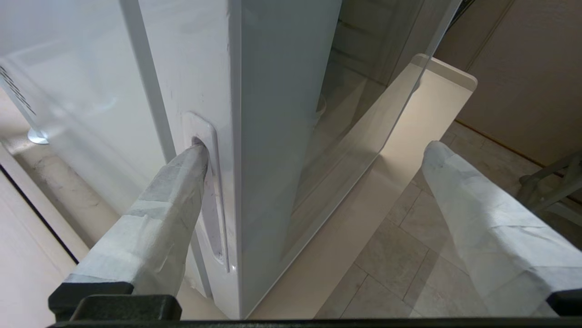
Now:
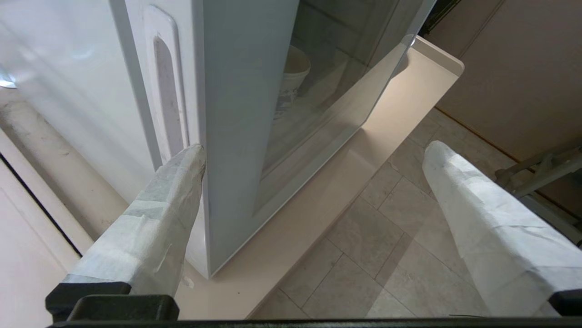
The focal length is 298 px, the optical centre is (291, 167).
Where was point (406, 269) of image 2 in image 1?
[435, 287]
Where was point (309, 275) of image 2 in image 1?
[335, 300]
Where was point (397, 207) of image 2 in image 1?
[419, 222]
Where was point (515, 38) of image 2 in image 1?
[526, 43]
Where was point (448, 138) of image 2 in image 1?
[465, 147]
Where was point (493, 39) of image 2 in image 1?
[502, 46]
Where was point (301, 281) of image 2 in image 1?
[327, 306]
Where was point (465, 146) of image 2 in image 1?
[484, 154]
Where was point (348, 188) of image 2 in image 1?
[372, 219]
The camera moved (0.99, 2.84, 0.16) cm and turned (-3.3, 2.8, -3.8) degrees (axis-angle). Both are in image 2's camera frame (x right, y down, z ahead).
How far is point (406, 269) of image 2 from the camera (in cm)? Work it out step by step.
In image 1: (435, 287)
Lens distortion: small
Without the rotation = (435, 287) rotated by (3.3, -2.8, 3.8) degrees = (407, 274)
Disparity in y = 274 - 269 = 5 px, too small to triangulate
Depth by eye ≈ 148.6 cm
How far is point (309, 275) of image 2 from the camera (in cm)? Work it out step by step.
In image 1: (335, 300)
Lens distortion: small
Without the rotation = (335, 300) rotated by (3.3, -2.8, 3.8) degrees = (311, 281)
Disparity in y = 281 - 275 = 6 px, too small to triangulate
Depth by eye ≈ 134.7 cm
